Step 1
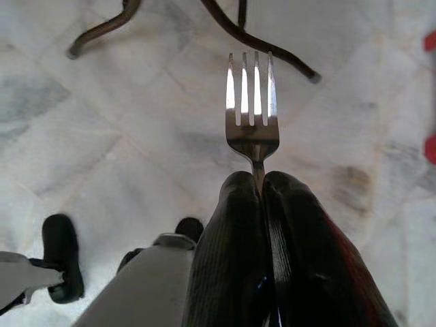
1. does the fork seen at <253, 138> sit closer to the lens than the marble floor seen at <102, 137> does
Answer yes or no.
yes
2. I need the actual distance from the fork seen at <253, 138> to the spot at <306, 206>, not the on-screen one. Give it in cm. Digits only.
5.2
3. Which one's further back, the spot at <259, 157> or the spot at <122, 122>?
spot at <122, 122>
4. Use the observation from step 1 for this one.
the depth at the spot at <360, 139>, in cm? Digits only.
67.7
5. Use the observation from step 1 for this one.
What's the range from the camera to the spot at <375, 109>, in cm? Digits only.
68.4
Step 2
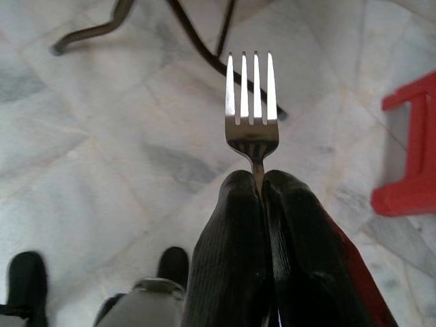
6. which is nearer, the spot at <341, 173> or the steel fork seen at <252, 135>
steel fork seen at <252, 135>
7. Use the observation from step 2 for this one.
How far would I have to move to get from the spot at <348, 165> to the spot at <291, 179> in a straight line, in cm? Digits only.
71.9
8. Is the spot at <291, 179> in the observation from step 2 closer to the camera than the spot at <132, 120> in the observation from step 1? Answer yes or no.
yes
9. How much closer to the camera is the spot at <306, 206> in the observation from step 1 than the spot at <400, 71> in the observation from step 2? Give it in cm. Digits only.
75.8
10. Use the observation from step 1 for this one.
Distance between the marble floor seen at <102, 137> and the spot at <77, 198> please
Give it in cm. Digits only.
15.9
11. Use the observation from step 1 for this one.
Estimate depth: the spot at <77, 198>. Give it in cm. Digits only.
65.4
